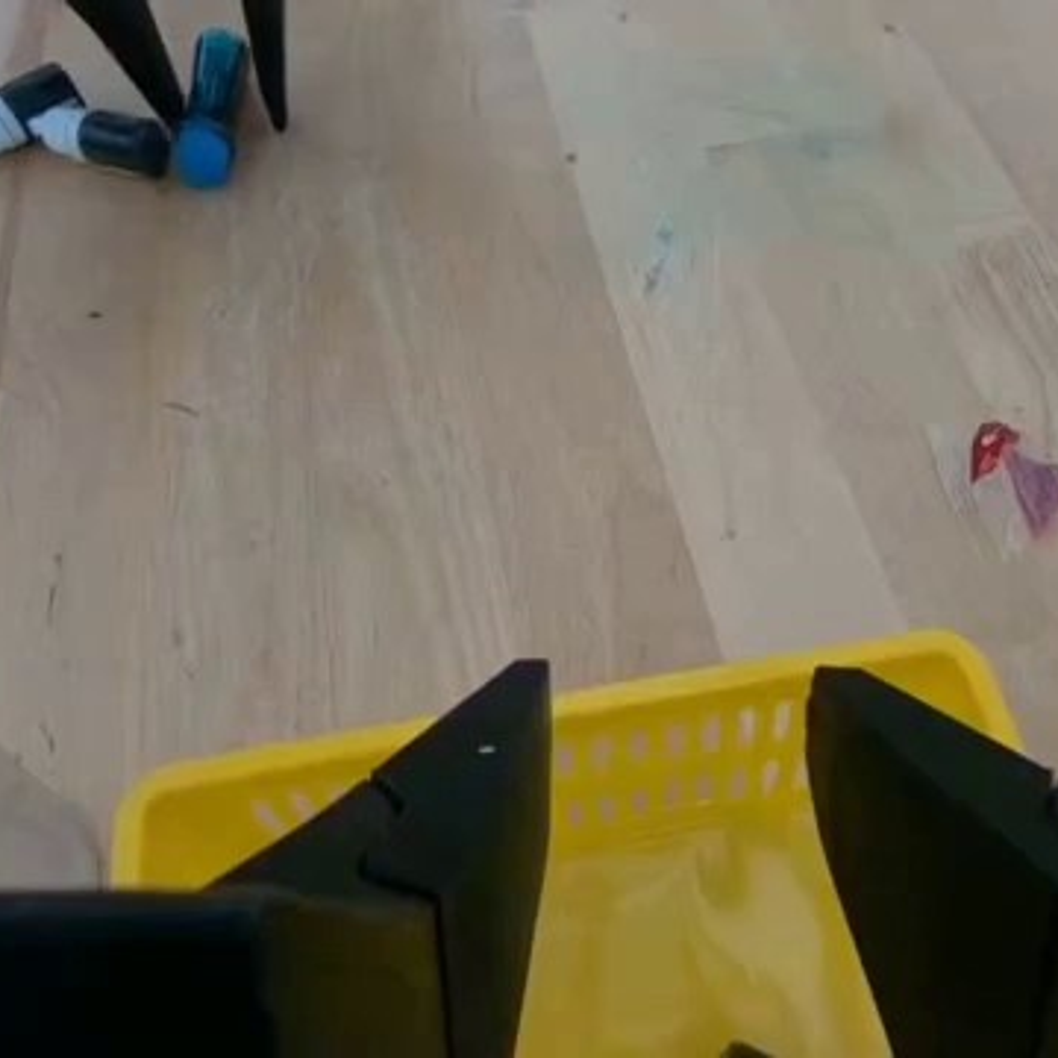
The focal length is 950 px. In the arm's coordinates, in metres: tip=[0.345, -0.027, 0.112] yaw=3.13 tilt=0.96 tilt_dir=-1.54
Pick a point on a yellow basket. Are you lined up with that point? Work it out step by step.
Yellow basket: pixel (609, 780)
Spot straight below the gripper: (666, 917)
Gap right in the image ≈ -0.011 m
Gap up in the image ≈ 0.020 m
Image right, in the arm's axes = (cos(yaw), sin(yaw)) = (cos(3.13), sin(3.13)) = (-1.000, 0.012)
Image up, in the arm's axes = (-sin(yaw), cos(yaw)) = (-0.012, -1.000)
Move = gap right × image right + gap up × image up = -0.011 × (-1.000, 0.012) + 0.020 × (-0.012, -1.000) = (0.011, -0.020) m
Target = tip + move = (0.345, -0.027) + (0.011, -0.020) = (0.356, -0.047) m
Distance to move = √(0.011² + (-0.020)²) = 0.023 m
Lined up (within 0.02 m)? 0.023 ≥ 0.02, so no
